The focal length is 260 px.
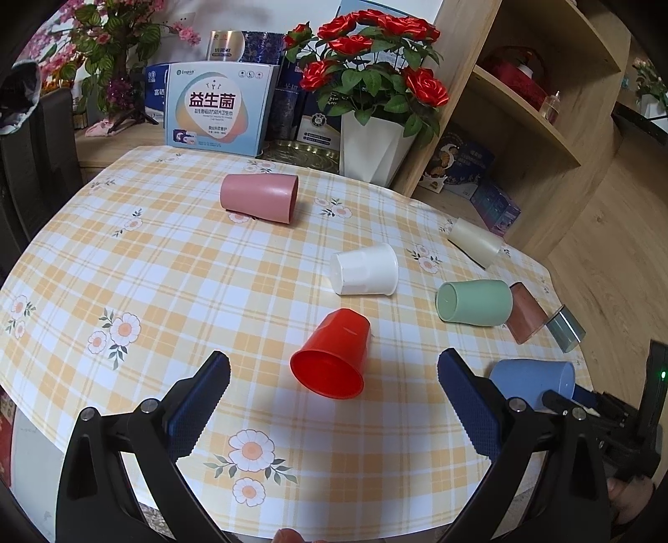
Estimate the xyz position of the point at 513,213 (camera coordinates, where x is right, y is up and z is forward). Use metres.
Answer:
(0.553, 0.194, 0.623)

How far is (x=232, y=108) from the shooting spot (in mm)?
463

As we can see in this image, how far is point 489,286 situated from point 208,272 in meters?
0.365

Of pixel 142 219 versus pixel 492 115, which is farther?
pixel 492 115

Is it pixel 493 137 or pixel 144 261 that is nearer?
pixel 144 261

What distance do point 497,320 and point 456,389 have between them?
0.291 meters

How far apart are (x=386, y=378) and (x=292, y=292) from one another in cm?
14.2

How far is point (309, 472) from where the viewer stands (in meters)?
0.169

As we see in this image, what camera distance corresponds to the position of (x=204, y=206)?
0.348m

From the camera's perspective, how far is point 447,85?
36.2 cm

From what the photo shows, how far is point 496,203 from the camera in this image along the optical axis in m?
0.663

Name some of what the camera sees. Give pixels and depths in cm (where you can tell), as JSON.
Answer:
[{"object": "rose pot", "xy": [376, 150], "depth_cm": 46.5}, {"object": "red cup", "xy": [334, 355], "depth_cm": 18.8}, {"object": "wooden shelf", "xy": [522, 125]}]

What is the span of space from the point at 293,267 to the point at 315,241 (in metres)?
0.064

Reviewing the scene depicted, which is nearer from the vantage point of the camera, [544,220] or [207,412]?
[207,412]

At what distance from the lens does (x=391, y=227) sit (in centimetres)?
45.1

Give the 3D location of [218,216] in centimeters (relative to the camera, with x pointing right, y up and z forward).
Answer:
(-16.7, 9.0, 34.3)

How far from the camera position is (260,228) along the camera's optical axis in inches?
13.75

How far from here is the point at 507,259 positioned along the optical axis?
1.791 feet
